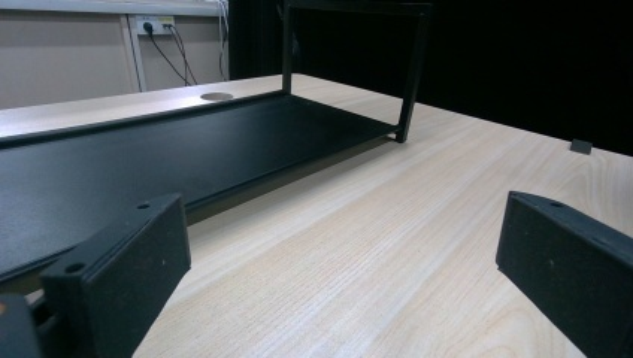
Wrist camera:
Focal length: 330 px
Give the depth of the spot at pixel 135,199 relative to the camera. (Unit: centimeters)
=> 22.9 centimeters
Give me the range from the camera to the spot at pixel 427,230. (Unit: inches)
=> 9.2 inches
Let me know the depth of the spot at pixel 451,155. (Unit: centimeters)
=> 35.5 centimeters
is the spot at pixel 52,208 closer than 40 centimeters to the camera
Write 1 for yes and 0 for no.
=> 1
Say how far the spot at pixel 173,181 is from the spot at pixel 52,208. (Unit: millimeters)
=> 77 millimeters
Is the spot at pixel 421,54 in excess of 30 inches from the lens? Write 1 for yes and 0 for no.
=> 0
